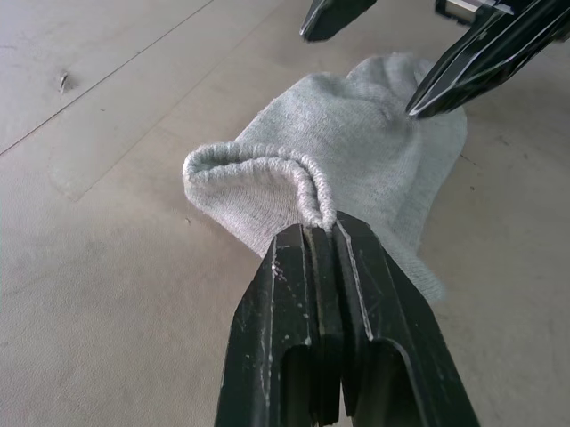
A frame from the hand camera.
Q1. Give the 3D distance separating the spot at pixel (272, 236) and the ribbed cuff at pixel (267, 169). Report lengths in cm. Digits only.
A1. 2.7

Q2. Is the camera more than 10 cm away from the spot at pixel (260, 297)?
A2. No

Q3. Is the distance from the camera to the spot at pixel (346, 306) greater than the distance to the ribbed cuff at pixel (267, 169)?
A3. No

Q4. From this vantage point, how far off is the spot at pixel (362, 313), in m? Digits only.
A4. 0.058

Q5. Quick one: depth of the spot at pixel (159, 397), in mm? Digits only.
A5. 107

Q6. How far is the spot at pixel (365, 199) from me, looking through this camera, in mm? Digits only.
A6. 146

